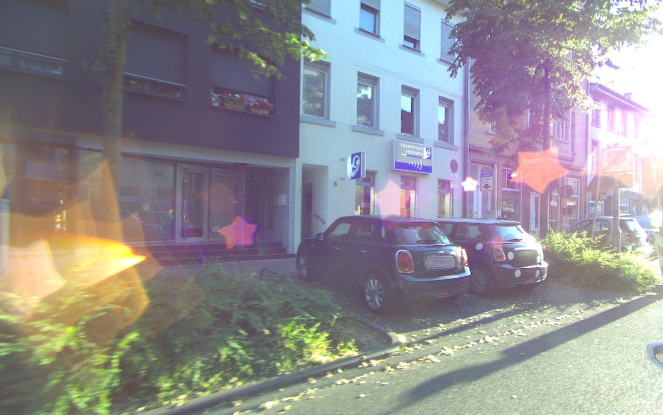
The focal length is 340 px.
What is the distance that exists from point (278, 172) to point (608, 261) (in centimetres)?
907

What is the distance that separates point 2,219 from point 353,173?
8.26 metres

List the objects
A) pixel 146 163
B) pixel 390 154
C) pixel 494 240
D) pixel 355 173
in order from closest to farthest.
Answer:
pixel 494 240 → pixel 146 163 → pixel 355 173 → pixel 390 154

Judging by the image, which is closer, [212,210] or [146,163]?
[146,163]

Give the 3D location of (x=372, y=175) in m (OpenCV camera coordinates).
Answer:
(1.47, -1.23, 12.84)

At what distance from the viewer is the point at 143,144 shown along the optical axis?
8.64 meters

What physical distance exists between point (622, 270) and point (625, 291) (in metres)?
0.76

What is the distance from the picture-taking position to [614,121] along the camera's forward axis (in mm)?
24589

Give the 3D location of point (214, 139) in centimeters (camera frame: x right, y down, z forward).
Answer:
(-332, -188, 944)

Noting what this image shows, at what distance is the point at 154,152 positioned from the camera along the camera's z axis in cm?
881

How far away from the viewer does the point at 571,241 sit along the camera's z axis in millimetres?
8754

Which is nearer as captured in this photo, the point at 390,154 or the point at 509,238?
the point at 509,238

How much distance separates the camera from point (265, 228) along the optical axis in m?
12.4

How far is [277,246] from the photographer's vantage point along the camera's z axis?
10.9 meters

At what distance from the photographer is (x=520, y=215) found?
1811cm

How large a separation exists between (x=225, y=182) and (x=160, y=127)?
3.18 meters

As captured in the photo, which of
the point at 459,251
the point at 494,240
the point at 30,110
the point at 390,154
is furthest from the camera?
the point at 390,154

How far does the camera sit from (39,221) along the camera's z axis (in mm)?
9374

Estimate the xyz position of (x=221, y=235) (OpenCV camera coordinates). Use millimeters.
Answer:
(-3754, 809, 11381)

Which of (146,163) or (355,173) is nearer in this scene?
(146,163)

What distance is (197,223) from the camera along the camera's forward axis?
10.6 m

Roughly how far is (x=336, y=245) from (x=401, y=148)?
26.3 ft

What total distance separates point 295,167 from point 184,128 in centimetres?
343
